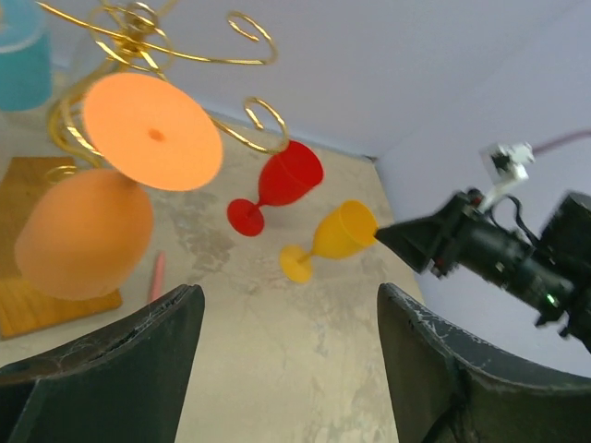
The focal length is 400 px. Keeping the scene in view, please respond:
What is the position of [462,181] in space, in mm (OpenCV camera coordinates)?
(392, -95, 917)

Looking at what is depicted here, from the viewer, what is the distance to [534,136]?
2.627ft

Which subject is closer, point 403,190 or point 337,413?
point 337,413

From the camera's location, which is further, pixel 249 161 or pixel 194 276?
pixel 249 161

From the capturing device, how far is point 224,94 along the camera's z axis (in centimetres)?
76.3

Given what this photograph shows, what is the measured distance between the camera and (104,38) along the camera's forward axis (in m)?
0.27

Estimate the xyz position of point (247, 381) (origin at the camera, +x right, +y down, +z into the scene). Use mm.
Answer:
(-68, 224, 555)

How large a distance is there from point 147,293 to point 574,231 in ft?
1.61

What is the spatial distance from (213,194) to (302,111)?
30.5cm

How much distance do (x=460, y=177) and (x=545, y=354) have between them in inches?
16.32

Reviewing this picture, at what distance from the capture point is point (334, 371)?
65.6 cm

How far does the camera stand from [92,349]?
0.08 metres

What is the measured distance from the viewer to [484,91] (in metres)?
0.90

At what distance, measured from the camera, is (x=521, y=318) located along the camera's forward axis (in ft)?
2.59

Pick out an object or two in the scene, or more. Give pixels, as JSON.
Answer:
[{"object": "orange wine glass", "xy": [83, 235]}]

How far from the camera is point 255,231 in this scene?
691 millimetres

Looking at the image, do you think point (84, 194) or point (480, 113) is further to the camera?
point (480, 113)

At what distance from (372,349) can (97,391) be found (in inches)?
28.23
